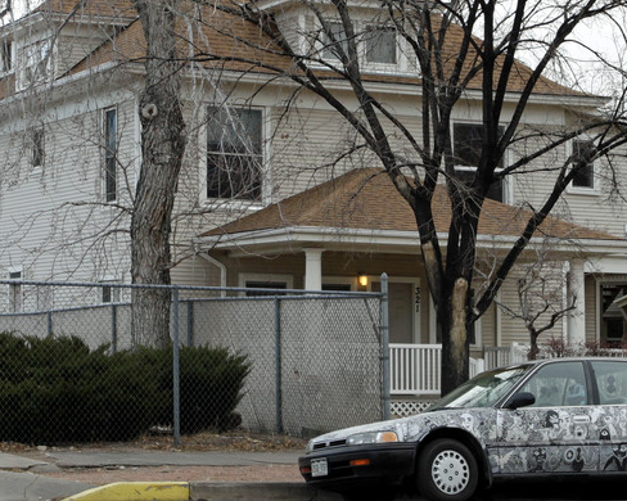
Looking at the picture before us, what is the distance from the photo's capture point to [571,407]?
47.0 ft

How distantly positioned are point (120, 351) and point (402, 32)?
5549mm

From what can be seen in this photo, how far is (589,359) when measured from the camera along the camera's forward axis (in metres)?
14.6

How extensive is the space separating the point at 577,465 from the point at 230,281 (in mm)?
13936

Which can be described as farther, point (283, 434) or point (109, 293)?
point (109, 293)

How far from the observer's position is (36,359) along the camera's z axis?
662 inches

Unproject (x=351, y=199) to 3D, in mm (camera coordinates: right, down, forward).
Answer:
(540, -725, 20914)

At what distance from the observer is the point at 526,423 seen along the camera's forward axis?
557 inches

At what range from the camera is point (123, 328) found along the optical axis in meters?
22.0

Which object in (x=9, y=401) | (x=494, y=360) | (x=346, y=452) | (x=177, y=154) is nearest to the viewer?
(x=346, y=452)

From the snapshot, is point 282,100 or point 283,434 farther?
point 282,100

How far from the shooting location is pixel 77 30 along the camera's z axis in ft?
72.6

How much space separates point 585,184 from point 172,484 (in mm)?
18976

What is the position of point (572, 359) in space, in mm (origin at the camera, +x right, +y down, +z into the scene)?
(2534, 1059, 14549)

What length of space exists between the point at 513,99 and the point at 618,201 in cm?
331

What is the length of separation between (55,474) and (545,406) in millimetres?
4977

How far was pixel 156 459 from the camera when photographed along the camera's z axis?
1629 centimetres

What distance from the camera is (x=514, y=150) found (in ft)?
98.5

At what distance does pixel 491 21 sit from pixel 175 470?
735 cm

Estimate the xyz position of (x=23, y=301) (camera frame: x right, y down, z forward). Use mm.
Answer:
(-6214, 1093, 31230)

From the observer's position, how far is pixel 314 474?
46.6ft

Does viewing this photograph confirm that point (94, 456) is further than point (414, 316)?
No

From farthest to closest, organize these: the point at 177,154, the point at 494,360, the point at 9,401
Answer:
the point at 494,360 > the point at 177,154 > the point at 9,401
